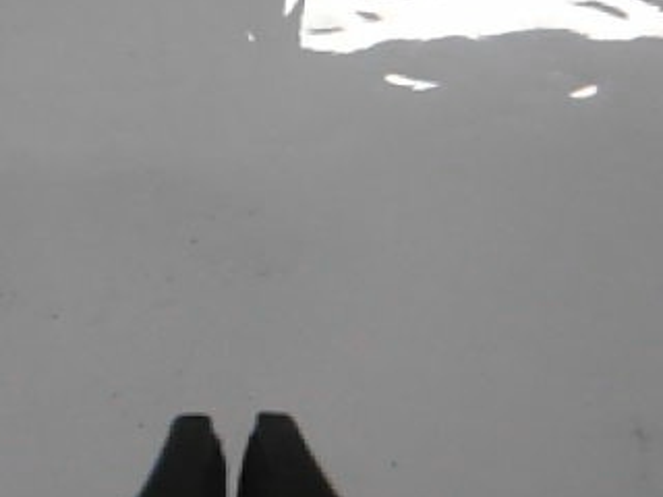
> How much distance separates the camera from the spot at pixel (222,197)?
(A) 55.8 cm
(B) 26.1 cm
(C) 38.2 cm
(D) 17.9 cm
D
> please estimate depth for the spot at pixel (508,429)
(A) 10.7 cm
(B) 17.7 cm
B
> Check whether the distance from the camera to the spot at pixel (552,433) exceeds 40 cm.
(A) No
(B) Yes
A
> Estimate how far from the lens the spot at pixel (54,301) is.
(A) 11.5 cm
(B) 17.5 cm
B
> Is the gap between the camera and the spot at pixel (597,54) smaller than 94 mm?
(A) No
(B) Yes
A
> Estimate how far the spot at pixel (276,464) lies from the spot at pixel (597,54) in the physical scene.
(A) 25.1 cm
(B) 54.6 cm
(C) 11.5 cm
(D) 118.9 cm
C
